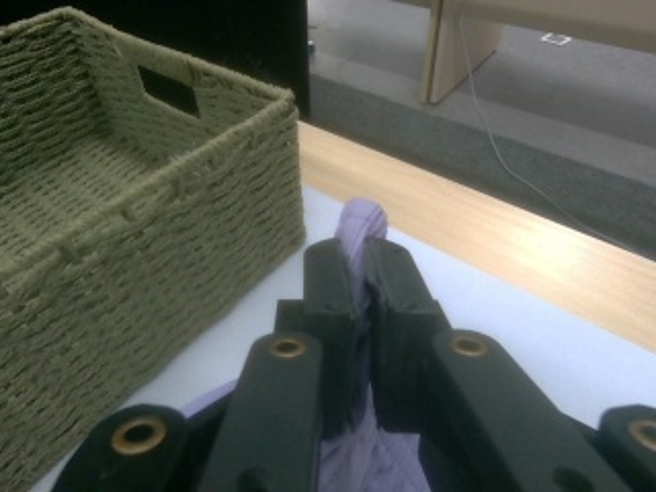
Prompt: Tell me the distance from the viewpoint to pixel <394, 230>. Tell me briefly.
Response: It's 13.4 in away.

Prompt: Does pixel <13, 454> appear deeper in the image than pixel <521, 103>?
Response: No

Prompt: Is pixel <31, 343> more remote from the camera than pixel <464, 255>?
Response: No

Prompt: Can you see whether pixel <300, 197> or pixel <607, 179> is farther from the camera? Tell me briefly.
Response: Pixel <607, 179>, by depth.

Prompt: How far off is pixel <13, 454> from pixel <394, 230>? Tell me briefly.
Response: Around 10.4 in, point to point.

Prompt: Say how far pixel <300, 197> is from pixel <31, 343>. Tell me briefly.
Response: Best guess: 6.8 in.

